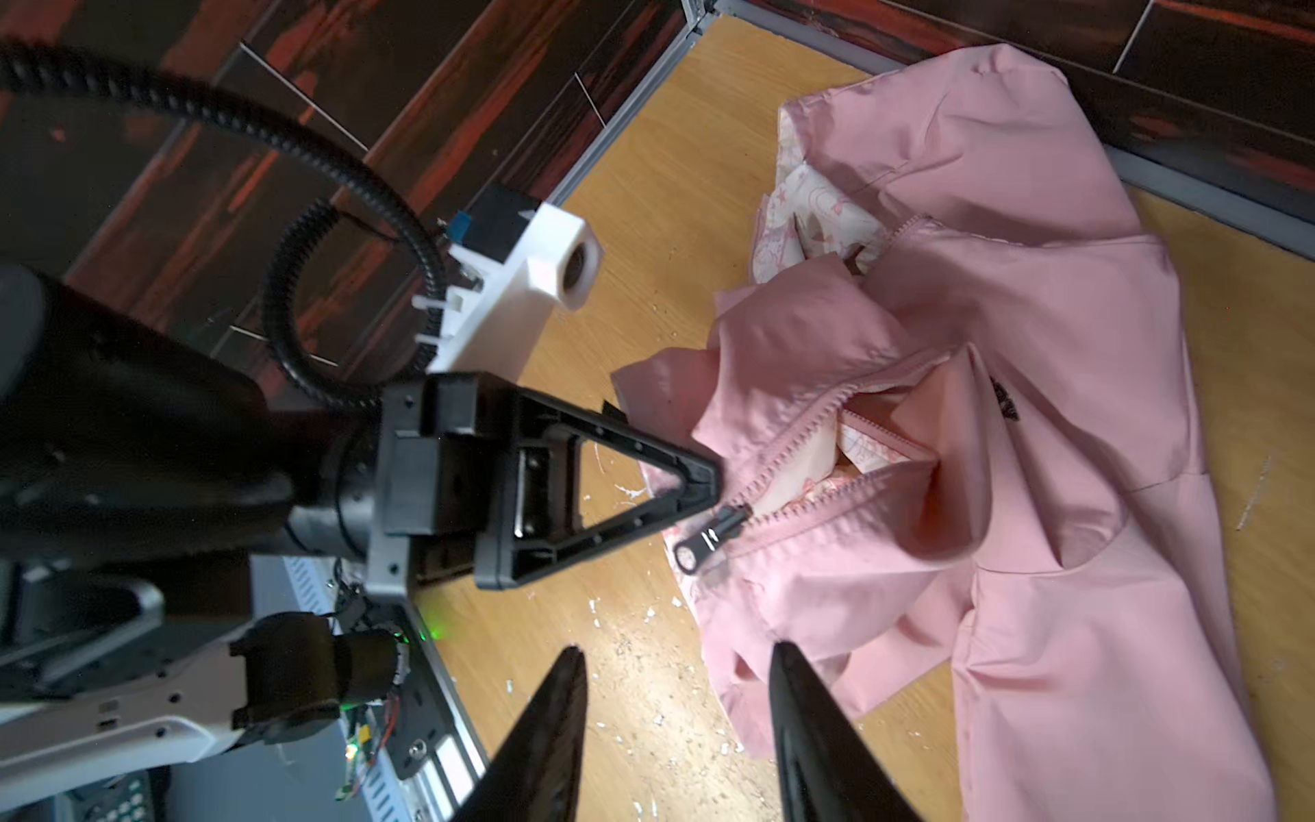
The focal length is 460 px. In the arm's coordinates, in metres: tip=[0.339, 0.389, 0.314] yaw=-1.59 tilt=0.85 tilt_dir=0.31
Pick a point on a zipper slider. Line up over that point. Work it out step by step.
Zipper slider: pixel (696, 546)
Going straight down, the gripper lands at: (749, 623)
Gap right in the image ≈ -0.014 m
Gap up in the image ≈ 0.026 m
Image right, in the arm's axes = (cos(yaw), sin(yaw)) = (cos(-1.59), sin(-1.59)) = (-0.019, -1.000)
Image up, in the arm's axes = (-sin(yaw), cos(yaw)) = (1.000, -0.019)
Move = gap right × image right + gap up × image up = -0.014 × (-0.019, -1.000) + 0.026 × (1.000, -0.019) = (0.026, 0.014) m
Goal = tip + move = (0.339, 0.389) + (0.026, 0.014) = (0.365, 0.403) m
Length of the move = √(0.026² + 0.014²) = 0.030 m
Lined up before moving (within 0.02 m)? 0.030 ≥ 0.02, so no
